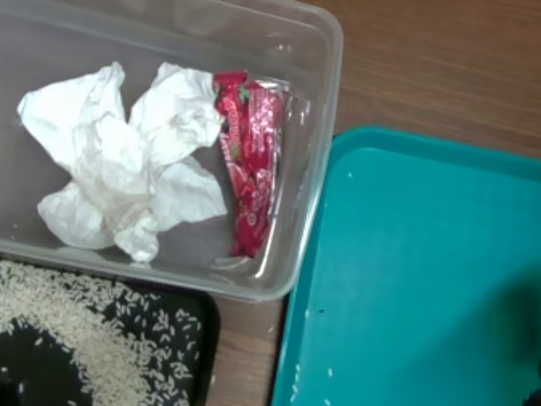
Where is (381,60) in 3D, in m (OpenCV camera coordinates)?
(0.093, -0.119, 0.441)

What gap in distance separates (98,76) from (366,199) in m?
0.225

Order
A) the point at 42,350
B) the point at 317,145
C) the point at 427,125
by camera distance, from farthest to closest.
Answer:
the point at 427,125, the point at 42,350, the point at 317,145

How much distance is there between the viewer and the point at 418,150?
42.7 cm

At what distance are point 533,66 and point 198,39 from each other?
0.951 feet

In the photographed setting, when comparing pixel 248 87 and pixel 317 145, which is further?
pixel 248 87

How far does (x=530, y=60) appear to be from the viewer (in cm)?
45.7

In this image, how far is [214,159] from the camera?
1.288 feet

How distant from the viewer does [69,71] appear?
0.405 meters

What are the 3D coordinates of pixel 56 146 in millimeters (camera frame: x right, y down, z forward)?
(-152, -40, 375)

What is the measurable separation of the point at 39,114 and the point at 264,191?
17.1cm

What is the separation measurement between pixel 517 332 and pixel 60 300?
36.0 centimetres

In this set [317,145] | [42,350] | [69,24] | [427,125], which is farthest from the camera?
[427,125]

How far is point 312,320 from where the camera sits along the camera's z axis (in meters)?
0.401

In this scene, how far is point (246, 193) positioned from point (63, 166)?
5.20 inches

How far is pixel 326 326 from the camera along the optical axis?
1.317 feet

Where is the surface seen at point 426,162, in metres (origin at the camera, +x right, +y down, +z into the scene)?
(0.128, -0.033, 0.430)

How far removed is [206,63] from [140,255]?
160 millimetres

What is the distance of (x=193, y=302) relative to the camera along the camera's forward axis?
393 millimetres

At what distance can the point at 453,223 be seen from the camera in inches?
16.74

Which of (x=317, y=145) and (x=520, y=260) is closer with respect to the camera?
(x=317, y=145)

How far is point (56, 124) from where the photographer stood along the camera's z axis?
1.237 ft

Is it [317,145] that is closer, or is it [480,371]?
[317,145]
